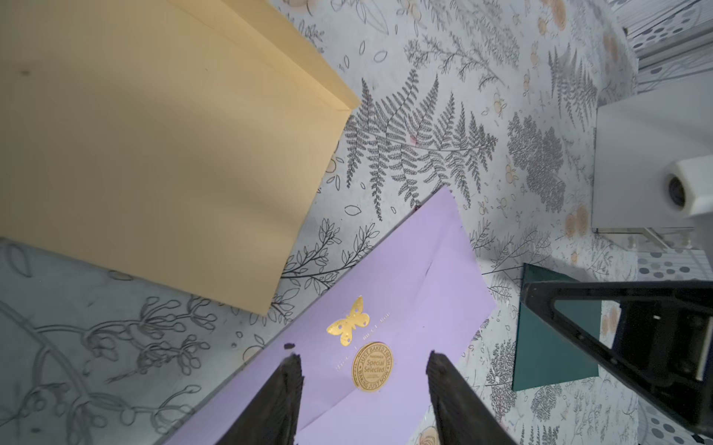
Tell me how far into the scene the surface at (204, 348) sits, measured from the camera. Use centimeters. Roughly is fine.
10 cm, roughly.
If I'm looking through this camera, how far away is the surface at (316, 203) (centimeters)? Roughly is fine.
Close to 13 cm.
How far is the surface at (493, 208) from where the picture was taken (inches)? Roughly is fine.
It's 9 in away.
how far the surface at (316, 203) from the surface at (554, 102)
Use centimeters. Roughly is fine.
32 cm or so.
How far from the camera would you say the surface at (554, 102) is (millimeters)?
Its depth is about 288 mm.
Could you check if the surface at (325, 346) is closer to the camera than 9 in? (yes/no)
yes
